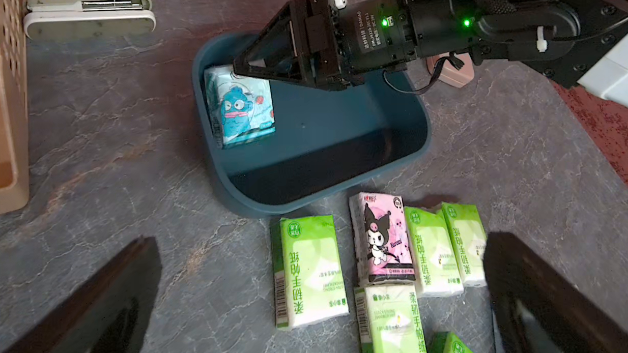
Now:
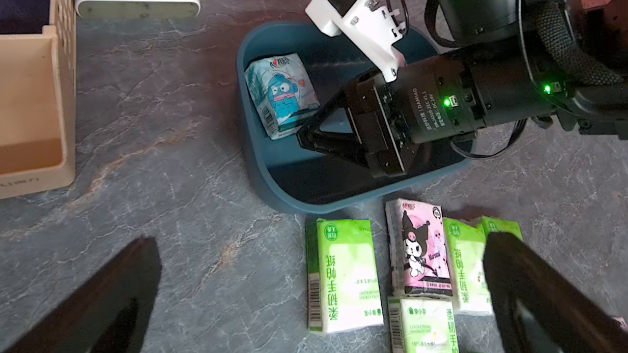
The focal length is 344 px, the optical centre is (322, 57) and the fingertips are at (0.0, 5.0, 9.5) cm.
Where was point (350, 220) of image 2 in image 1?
[313, 217]
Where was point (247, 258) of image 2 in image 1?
[212, 264]
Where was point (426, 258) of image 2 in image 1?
[388, 246]
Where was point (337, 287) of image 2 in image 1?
[302, 282]
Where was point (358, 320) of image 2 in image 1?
[323, 311]
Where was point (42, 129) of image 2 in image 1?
out of view
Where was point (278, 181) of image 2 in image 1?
[239, 187]
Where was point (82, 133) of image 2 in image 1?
[36, 155]
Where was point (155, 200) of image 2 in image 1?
[115, 215]
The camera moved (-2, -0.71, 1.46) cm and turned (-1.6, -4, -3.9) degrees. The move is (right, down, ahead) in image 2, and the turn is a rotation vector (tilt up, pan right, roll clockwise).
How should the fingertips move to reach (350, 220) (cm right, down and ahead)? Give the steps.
In image 1: (313, 217)
Lens distortion: small
With the camera's turn undone = (313, 217) rotated by (1.6, 4, 3.9) degrees = (327, 205)
Parallax in x = 327 − 350 = -23 px
Pixels from centre = 327 − 322 = 5 px
Depth = (focal length × move right − pixels from centre × move ahead) / parallax = (344 × (-2) − 5 × 1.46) / (-23) = (-688 − 7.3) / (-23) = -695.3 / (-23) = 30.2 cm
Right of the camera ≈ 2.5 cm
Down from the camera ≈ 13.4 cm
Offset = (right, down, depth) − fingertips = (2.5, 13.4, 30.2) − (0.0, 5.0, 9.5) = (2.5, 8.4, 20.7) cm
Between the fingers? no
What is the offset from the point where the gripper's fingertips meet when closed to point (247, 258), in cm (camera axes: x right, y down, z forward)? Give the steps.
In image 1: (212, 264)
Lens distortion: small
With the camera's turn undone = (212, 264) rotated by (1.6, 4, 3.9) degrees = (227, 240)
Parallax in x = 227 − 247 = -20 px
Pixels from centre = 227 − 322 = -95 px
Depth = (focal length × move right − pixels from centre × move ahead) / parallax = (344 × (-2) − (-95) × 1.46) / (-20) = (-688 − (-138.7)) / (-20) = -549.3 / (-20) = 27.5 cm
Right of the camera ≈ -6.0 cm
Down from the camera ≈ 15.1 cm
Offset = (right, down, depth) − fingertips = (-6.0, 15.1, 27.5) − (0.0, 5.0, 9.5) = (-6.0, 10.1, 18.0) cm
Between the fingers? no
